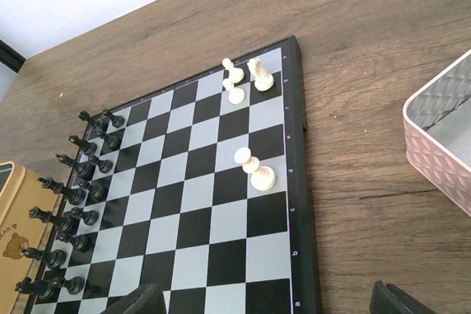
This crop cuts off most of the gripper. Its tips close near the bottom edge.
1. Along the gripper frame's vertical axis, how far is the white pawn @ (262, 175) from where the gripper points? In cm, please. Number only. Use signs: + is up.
-2.0
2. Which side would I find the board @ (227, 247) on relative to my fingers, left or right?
left
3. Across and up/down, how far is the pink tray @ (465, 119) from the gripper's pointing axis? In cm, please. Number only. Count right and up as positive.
(+13.5, +2.2)
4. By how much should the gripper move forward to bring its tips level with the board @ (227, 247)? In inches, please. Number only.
4.8
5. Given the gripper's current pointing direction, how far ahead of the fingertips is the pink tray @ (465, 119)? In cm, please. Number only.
14.5
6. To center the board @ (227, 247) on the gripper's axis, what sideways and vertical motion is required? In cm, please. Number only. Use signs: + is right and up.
(-2.8, -6.8)
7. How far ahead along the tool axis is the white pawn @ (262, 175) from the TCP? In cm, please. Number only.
14.6
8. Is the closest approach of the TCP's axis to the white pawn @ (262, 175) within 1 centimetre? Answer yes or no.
no
